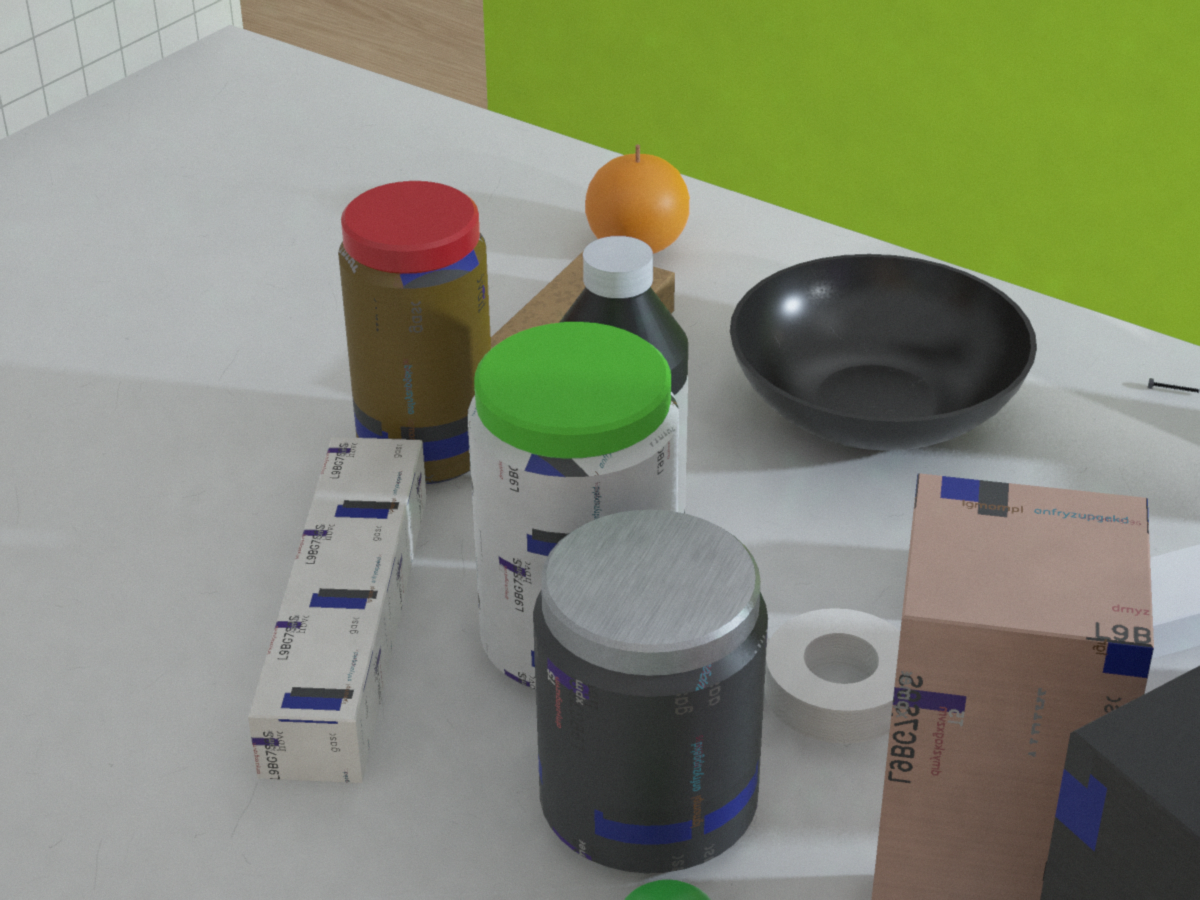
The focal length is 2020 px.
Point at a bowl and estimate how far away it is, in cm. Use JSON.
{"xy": [882, 349], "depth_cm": 107.1}
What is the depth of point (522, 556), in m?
0.822
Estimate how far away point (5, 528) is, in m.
0.965
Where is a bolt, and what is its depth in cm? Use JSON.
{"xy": [1170, 386], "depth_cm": 104.6}
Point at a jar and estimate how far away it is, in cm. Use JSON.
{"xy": [415, 317], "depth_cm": 92.5}
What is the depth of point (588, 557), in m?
0.756
